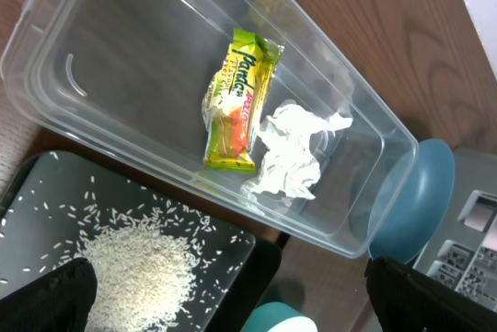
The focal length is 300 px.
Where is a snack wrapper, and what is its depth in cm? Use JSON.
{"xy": [236, 96], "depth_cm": 24.9}
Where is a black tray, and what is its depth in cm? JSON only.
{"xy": [52, 181], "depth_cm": 23.7}
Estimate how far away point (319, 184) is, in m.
0.363
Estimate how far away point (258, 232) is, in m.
0.364
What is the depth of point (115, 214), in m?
0.270
